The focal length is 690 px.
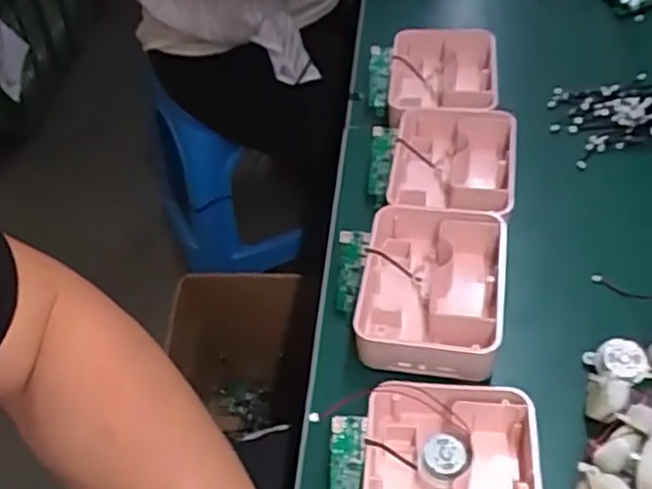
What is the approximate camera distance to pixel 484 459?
444 millimetres

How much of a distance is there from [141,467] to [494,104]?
428 millimetres

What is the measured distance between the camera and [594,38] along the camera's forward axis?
2.712ft

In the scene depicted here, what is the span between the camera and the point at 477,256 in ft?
1.764

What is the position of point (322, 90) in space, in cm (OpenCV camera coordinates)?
(-0.5, -22.3, 99.3)

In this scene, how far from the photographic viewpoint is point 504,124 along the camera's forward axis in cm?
60.1

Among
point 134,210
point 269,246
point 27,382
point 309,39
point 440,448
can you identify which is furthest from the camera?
point 134,210

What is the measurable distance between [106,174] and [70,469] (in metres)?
1.712

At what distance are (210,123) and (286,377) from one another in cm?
46.1

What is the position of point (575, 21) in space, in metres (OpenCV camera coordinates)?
(0.299, -0.266, 0.822)

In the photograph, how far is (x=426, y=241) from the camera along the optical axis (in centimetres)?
54.5

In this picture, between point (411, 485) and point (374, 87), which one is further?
point (374, 87)

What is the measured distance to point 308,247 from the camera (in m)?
1.696

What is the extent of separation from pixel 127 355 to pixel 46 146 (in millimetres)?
1774

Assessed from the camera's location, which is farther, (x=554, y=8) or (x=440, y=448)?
(x=554, y=8)

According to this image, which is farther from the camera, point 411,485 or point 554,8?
point 554,8

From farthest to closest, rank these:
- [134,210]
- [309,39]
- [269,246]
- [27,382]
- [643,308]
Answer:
1. [134,210]
2. [269,246]
3. [309,39]
4. [643,308]
5. [27,382]

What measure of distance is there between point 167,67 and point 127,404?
0.816 metres

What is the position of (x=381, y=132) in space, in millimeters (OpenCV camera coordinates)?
(49, -97, 597)

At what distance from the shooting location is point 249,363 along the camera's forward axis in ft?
4.005

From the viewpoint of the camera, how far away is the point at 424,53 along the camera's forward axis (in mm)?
698

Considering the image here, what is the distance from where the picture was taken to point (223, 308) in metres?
1.157

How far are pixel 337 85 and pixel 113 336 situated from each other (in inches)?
26.49
